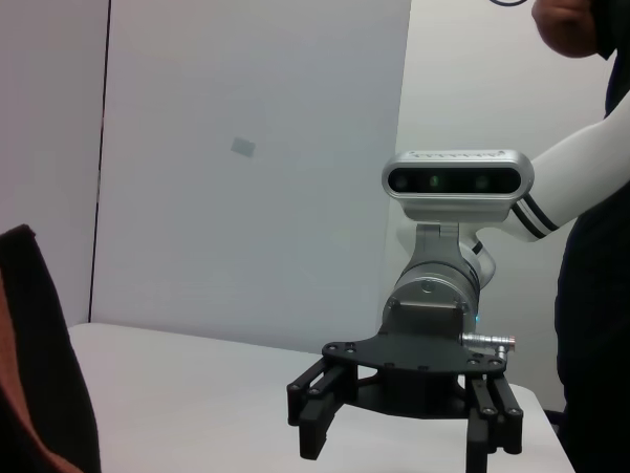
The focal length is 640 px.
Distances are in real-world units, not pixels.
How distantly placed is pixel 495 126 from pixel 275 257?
1.150 metres

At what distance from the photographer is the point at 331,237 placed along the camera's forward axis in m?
0.877

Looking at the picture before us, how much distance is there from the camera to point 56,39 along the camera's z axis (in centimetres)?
75.1

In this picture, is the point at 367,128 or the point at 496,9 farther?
the point at 496,9

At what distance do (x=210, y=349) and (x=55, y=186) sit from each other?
283 millimetres

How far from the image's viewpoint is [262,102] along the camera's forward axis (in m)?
0.866

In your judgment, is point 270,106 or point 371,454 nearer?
point 371,454

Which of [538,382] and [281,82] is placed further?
[538,382]

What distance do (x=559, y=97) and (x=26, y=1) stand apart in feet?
4.928

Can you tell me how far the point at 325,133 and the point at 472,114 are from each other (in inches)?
42.64

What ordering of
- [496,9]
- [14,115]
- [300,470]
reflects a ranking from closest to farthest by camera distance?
[300,470] → [14,115] → [496,9]

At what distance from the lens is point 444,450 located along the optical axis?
58.8 centimetres

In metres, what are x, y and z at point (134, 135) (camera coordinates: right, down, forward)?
(-0.249, -0.139, 0.886)

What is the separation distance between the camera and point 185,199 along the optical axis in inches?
35.19

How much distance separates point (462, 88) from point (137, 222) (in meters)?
1.208

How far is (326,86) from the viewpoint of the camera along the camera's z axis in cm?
85.2

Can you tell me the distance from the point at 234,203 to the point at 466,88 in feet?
3.754

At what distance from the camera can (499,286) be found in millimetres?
2020

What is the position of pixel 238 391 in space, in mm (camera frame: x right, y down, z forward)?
(-83, 168, 690)

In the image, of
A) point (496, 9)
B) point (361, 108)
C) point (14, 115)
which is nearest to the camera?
point (14, 115)

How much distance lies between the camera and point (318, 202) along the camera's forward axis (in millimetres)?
874

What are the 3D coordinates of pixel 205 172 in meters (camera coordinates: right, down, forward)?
(-0.152, -0.089, 0.887)

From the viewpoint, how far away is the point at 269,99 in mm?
864
